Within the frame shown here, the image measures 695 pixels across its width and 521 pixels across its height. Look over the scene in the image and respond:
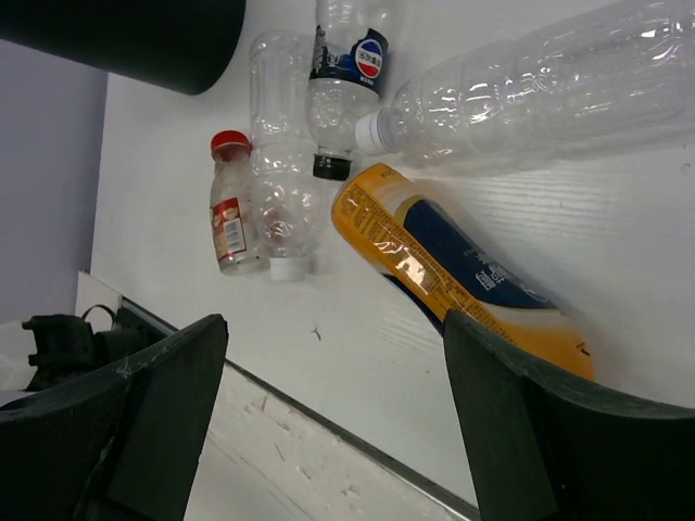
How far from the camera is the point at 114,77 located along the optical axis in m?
0.708

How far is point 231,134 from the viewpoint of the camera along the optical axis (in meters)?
0.441

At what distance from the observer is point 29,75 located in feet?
2.193

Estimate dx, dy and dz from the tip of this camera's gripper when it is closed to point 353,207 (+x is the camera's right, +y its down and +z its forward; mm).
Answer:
(8, -56, 134)

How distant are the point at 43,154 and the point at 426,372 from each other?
0.733 m

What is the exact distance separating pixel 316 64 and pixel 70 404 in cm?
30.1

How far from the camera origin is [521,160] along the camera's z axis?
275mm

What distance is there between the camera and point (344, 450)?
0.371 meters

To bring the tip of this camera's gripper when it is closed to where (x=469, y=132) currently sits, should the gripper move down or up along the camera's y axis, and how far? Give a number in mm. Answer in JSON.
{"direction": "up", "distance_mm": 96}

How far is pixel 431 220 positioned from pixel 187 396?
7.46 inches

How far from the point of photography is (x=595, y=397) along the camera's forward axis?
7.3 cm

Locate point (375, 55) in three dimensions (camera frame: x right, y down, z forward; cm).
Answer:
(1.9, -15.3, 31.4)

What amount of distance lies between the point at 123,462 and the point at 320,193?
302mm

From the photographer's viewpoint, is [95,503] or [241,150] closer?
[95,503]

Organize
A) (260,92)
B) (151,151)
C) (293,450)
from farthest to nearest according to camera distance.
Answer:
(151,151), (293,450), (260,92)

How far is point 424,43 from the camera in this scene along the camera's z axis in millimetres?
323

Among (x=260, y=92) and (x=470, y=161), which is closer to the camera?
(x=470, y=161)

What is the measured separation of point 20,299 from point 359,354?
68.3 cm

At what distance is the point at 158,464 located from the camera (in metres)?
0.096

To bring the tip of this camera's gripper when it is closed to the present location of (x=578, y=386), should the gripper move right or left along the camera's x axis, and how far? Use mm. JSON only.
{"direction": "right", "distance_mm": 48}

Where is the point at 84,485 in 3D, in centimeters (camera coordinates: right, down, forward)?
(-4.4, 3.7, 7.1)

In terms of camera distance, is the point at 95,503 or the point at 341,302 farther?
the point at 341,302

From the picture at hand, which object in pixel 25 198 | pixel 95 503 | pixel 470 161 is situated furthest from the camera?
pixel 25 198

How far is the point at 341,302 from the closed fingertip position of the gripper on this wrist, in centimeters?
22.8

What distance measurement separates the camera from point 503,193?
0.929ft

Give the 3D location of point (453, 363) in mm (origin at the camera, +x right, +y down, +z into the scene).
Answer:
(33, 31, 136)

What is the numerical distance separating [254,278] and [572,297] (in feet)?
1.017
